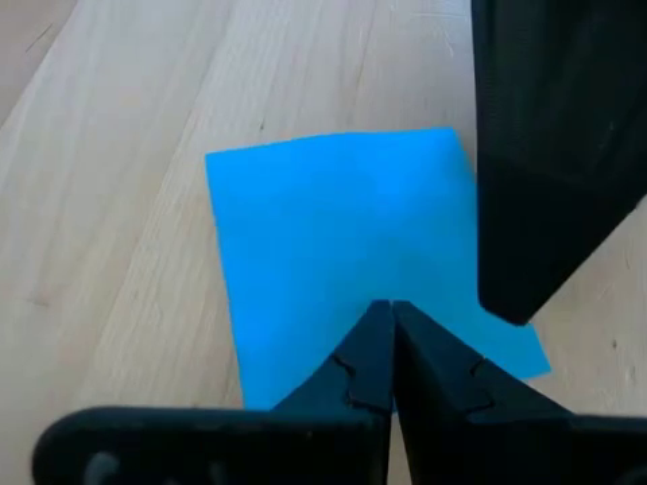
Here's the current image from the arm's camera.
(1) Distance of the surface at 3,231 from the lens? Answer in a sentence.
Solution: The surface at 3,231 lies at roughly 9.4 cm from the camera.
(2) The surface at 485,65 vs the surface at 622,244: is the first one nearer the camera?
Solution: yes
(3) Find the distance between the surface at 592,407 and the camera. Answer in a sentence.
Solution: Along the camera's viewing axis, the surface at 592,407 is 9.5 cm out.
(4) Looking at this photo, what's the depth of the surface at 24,88? Answer in a sentence.
Solution: Along the camera's viewing axis, the surface at 24,88 is 10.6 cm out.
(5) From this vantage point, how far off is the surface at 430,301? Answer in a sentence.
Solution: Seen from the camera, the surface at 430,301 lies at a depth of 10.7 cm.
(6) From this vantage point, how far off is the surface at 479,377? Answer in a sentence.
Solution: The distance between the camera and the surface at 479,377 comes out to 6.6 cm.
